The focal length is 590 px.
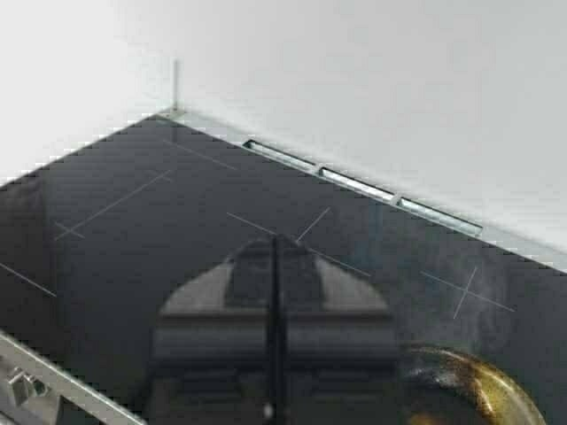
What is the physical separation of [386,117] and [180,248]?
15.59 inches

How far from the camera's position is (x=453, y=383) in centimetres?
63.1

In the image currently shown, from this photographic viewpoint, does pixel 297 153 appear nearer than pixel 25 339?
No

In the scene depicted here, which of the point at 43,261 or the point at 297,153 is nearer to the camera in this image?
the point at 43,261

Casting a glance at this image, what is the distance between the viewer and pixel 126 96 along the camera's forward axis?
1.131m

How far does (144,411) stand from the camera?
56.0 cm

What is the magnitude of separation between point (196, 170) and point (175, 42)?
0.854ft

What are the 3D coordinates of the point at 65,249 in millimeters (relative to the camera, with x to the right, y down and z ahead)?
(-268, 23, 724)

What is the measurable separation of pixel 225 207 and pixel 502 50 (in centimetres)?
44.1

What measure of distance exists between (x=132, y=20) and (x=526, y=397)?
2.854ft

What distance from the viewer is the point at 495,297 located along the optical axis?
0.784 meters

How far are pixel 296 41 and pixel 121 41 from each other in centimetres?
34.9

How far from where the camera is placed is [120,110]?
1063 millimetres

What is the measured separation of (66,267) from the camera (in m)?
0.698

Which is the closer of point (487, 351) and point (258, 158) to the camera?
point (487, 351)

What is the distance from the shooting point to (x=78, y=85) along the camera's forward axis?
1158 mm

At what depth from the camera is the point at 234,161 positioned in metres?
0.970

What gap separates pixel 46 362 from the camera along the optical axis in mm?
591

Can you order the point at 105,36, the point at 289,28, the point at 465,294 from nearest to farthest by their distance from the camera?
the point at 465,294, the point at 289,28, the point at 105,36

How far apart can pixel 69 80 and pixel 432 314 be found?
844 mm

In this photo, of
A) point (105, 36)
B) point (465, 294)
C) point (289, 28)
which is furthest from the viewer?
point (105, 36)

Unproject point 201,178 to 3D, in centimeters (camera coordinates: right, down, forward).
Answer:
(-12.7, -8.0, 91.1)

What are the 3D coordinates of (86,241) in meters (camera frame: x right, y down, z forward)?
(-0.248, 0.014, 0.742)
